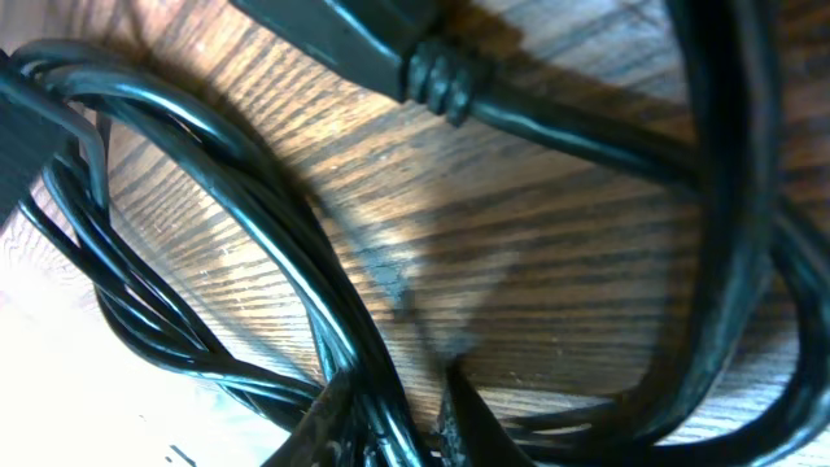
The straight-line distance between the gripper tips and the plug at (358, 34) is 3 in.
